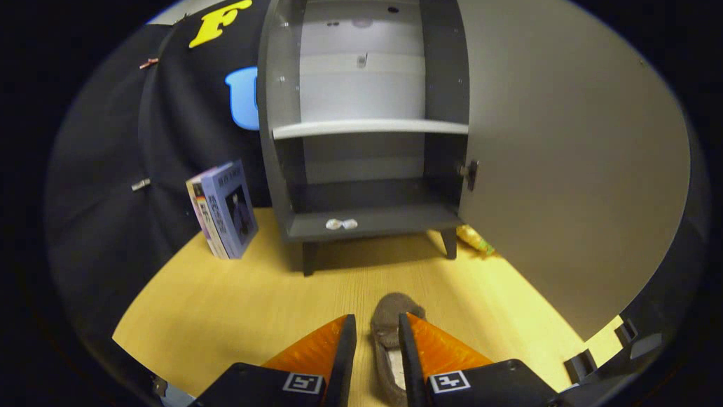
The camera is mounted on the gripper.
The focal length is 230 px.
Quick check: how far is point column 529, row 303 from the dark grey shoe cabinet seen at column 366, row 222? Around 371 mm
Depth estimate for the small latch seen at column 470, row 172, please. Around 365 mm
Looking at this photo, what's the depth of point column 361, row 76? Around 519 mm
